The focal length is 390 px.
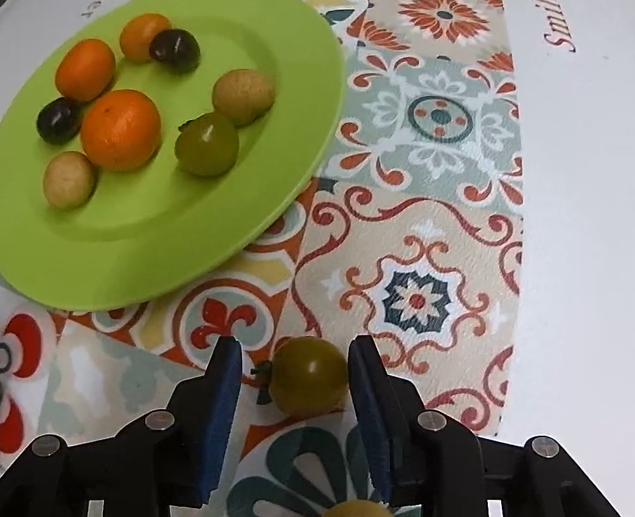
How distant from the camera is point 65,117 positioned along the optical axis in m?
0.174

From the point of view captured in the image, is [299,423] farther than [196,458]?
Yes

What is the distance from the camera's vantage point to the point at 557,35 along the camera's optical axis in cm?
19.6

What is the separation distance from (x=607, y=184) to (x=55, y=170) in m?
0.273

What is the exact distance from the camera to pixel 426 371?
13.9 cm

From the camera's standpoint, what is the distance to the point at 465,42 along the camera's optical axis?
19.5cm

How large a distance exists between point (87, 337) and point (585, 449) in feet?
0.727

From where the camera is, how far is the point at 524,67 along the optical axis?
0.186 meters

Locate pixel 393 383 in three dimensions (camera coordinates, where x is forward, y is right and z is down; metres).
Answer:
(0.091, 0.019, 0.030)

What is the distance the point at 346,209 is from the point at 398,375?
2.78 inches

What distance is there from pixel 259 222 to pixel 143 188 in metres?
0.071

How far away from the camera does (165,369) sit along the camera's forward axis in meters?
0.146

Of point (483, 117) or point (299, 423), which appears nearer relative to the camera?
point (299, 423)

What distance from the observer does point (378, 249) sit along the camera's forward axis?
0.156 meters

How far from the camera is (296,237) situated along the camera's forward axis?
0.161 metres

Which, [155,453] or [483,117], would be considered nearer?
[155,453]

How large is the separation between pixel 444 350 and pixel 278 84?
0.139 meters

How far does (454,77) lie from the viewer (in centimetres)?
18.5

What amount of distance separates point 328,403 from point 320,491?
0.037 metres

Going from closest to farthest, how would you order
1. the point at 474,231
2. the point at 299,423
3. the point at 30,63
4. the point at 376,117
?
the point at 299,423 < the point at 474,231 < the point at 376,117 < the point at 30,63

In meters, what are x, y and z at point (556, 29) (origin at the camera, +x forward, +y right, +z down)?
(0.198, 0.168, -0.154)

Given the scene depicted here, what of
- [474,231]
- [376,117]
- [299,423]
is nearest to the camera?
[299,423]

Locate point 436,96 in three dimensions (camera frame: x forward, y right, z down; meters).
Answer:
(0.181, 0.061, -0.081)
